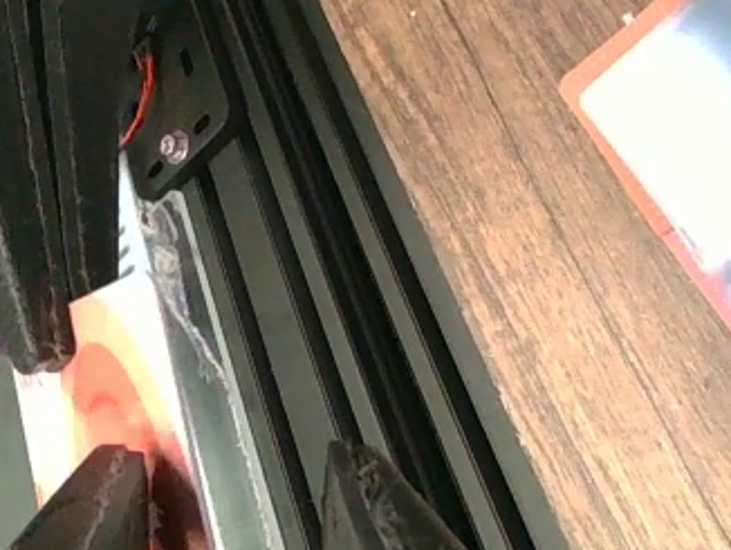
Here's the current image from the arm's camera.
From where the picture was taken, pixel [487, 526] is about 28.1 centimetres away.
Relative to the camera, pixel [389, 68] sits at a depth of 32.3 centimetres.
Relative to the camera, pixel [664, 535] sits at a depth of 24.9 centimetres.
Of the two, pixel [368, 539] and pixel [66, 221], the farther is pixel [66, 221].
